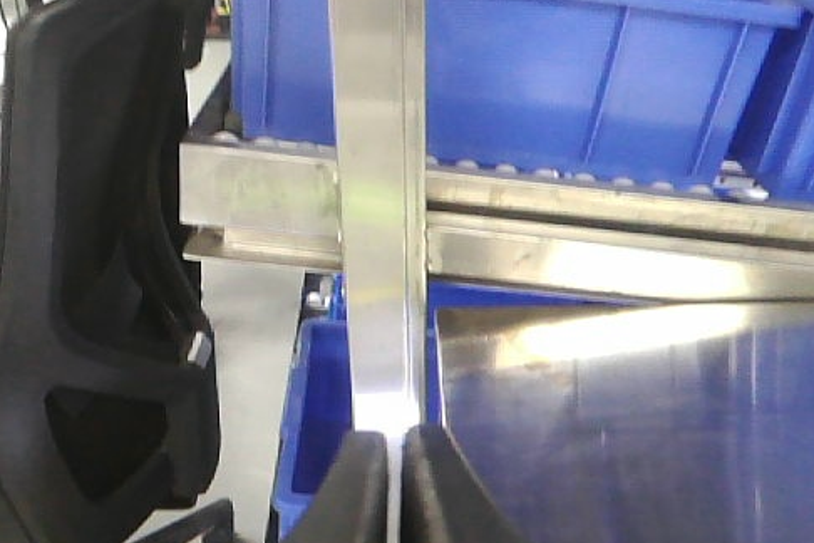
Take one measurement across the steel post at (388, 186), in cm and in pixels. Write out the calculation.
Actual size ≈ 6.2 cm
Opposite edges: (339, 188), (424, 186)
Size in the image = √((424 − 339)² + (188 − 186)²) = 85 px
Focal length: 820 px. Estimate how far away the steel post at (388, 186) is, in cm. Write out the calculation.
Depth = focal length × actual size ÷ size in the image = 820 × 6.2 ÷ 85 = 59.8 cm
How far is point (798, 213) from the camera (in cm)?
67.7
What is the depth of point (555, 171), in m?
0.747
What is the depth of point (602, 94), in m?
0.708
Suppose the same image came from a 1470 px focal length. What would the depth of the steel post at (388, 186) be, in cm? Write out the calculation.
Depth = focal length × actual size ÷ size in the image = 1470 × 6.2 ÷ 85 = 107.2 cm
